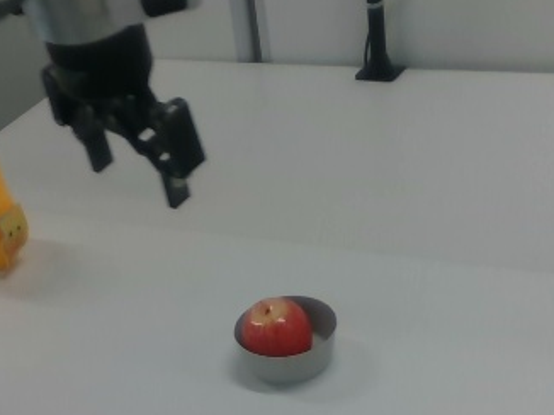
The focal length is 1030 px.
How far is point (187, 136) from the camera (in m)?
0.788
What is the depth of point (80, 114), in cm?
83.0
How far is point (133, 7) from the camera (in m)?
0.718
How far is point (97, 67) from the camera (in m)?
0.748
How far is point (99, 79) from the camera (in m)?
0.755
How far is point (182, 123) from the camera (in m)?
0.780
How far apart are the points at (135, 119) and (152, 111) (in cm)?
1.9
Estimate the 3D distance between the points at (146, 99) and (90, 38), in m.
0.081
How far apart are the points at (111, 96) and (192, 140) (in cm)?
7.1
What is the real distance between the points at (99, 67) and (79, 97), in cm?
3.5
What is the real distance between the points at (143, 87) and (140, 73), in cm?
1.2
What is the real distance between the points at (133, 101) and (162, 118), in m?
0.030
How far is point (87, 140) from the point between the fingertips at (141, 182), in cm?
5.8
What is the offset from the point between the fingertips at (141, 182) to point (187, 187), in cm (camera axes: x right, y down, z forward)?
4.1, 0.8, -4.1
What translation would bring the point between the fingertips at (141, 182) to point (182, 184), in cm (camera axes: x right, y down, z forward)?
3.7, 0.6, -4.8
